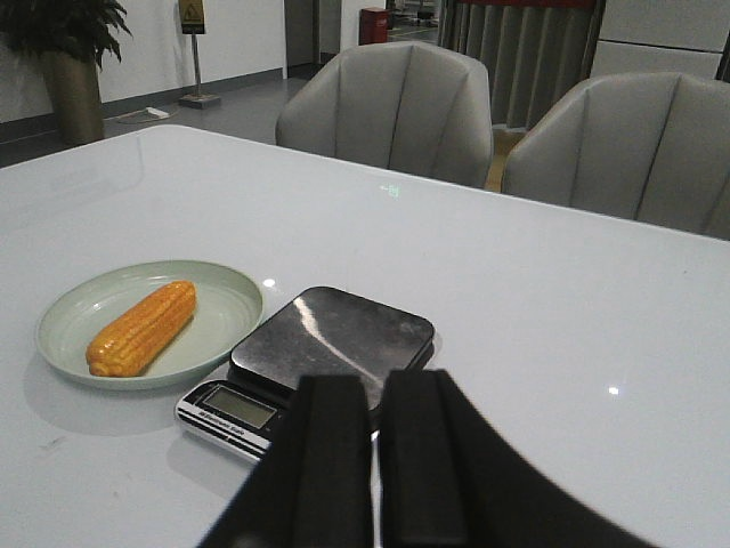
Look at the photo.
Query: Of the two upright gridlines in a rule-of-thirds overlay, which one, left or right, is more distant from the corn?
Result: right
Query: If the camera wanted to lean toward the corn, which way would it lean, right or left?
Result: left
Query: Which side, left or right, should the arm veer to avoid clipping the plate at (229, 308)?
Result: right
